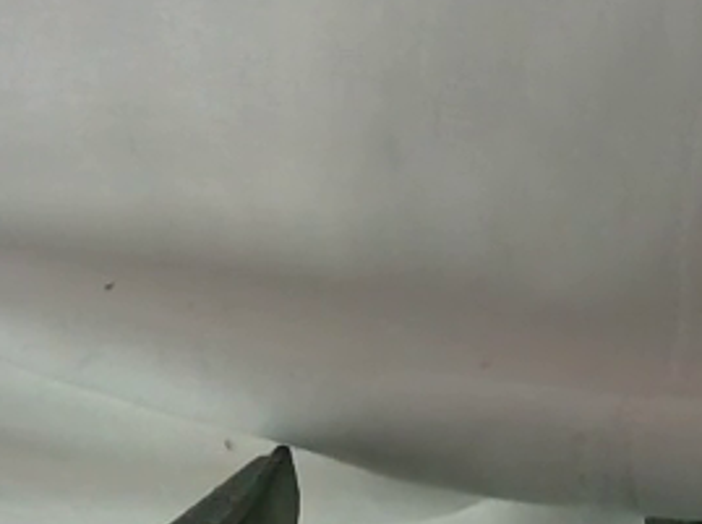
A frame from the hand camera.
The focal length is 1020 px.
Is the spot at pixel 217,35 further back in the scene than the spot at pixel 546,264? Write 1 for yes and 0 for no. 1
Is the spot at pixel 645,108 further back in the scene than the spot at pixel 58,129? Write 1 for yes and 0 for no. 0
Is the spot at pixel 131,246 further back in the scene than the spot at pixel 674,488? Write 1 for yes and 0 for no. 1
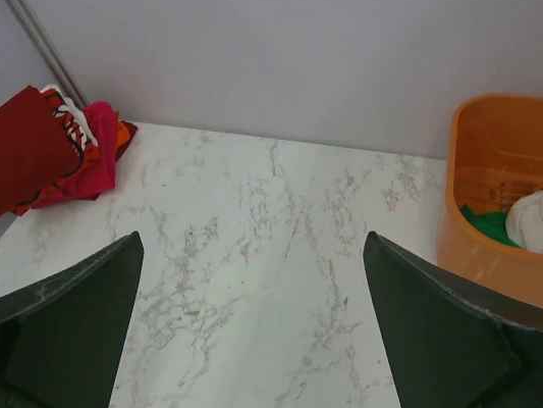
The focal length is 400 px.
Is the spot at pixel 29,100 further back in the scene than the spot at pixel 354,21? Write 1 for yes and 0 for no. 1
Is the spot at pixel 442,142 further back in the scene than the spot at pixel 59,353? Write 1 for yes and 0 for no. 1
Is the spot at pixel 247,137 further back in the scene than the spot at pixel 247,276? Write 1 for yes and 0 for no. 1
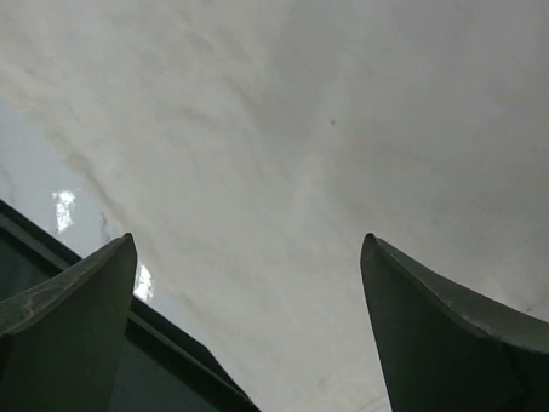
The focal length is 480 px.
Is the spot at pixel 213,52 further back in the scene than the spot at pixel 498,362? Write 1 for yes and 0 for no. 1
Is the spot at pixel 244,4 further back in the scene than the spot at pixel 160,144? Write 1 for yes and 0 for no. 0
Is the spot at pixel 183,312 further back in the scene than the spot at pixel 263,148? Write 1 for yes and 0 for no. 1
